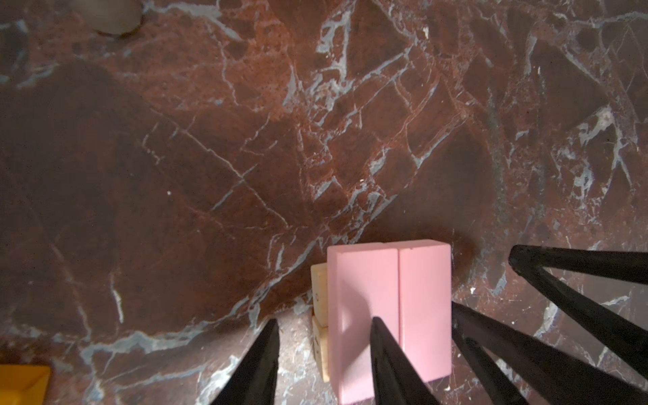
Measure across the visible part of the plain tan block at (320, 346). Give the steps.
Physical span ≈ 2.5 cm
Opposite edges: (320, 324), (322, 379)
Apparent span = √((322 - 320)² + (379 - 324)²) = 55 px
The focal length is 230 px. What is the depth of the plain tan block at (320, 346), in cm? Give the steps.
Depth = focal length · physical span / apparent span = 230 · 2.5 / 55 = 10.5 cm
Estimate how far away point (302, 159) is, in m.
0.118
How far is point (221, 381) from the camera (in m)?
0.108
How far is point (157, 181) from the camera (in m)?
0.100
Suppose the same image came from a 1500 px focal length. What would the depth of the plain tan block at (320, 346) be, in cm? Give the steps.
Depth = focal length · physical span / apparent span = 1500 · 2.5 / 55 = 68.2 cm
